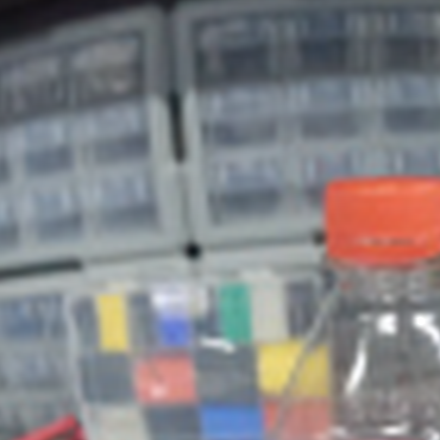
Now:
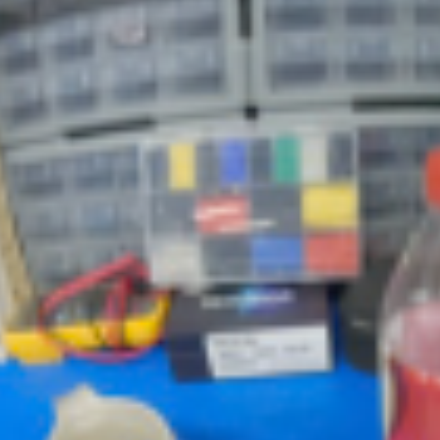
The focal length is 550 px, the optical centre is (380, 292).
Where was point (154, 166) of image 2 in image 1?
[81, 321]
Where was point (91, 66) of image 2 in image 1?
[7, 194]
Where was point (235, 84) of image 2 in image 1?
[171, 219]
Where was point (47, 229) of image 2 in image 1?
out of view
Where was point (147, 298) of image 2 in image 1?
out of view
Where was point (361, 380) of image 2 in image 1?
out of view
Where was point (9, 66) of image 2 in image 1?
out of view
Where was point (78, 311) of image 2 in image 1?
out of view
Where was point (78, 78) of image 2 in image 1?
out of view
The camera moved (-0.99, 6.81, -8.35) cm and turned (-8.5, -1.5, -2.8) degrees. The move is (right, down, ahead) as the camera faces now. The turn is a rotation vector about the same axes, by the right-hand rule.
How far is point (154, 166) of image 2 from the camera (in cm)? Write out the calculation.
Same point in image 1: (81, 321)
Lens distortion: too large to triangulate
Depth by eye ≈ 44.6 cm
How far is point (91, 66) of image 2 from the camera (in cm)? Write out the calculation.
Same point in image 1: (7, 194)
Lens distortion: too large to triangulate
Depth by eye ≈ 43.0 cm
